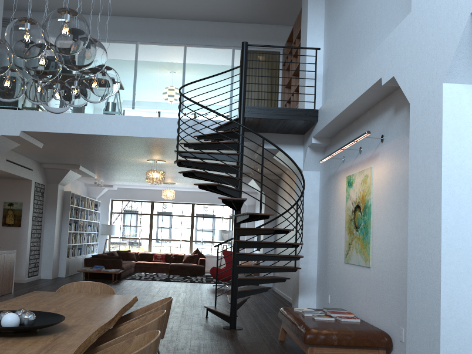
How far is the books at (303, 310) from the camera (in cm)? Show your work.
Edge pixels: (293, 309), (314, 310)
Physical size ≈ 26.0 cm
Apparent size = √((314 - 293)² + (310 - 309)²) = 21 px
Focal length ≈ 520 px
Depth = focal length × physical size / apparent size = 520 × 26.0 / 21 = 643.8 cm
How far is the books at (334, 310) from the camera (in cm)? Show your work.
Edge pixels: (322, 309), (347, 311)
Physical size ≈ 31.3 cm
Apparent size = √((347 - 322)² + (311 - 309)²) = 25 px
Depth = focal length × physical size / apparent size = 520 × 31.3 / 25 = 651.0 cm
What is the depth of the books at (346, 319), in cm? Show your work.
Edge pixels: (336, 319), (360, 319)
Physical size ≈ 28.0 cm
Apparent size = 360 - 336 = 24 px
Depth = focal length × physical size / apparent size = 520 × 28.0 / 24 = 606.7 cm
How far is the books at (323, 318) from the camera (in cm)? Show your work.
Edge pixels: (312, 317), (334, 318)
Physical size ≈ 25.8 cm
Apparent size = √((334 - 312)² + (318 - 317)²) = 22 px
Depth = focal length × physical size / apparent size = 520 × 25.8 / 22 = 609.8 cm
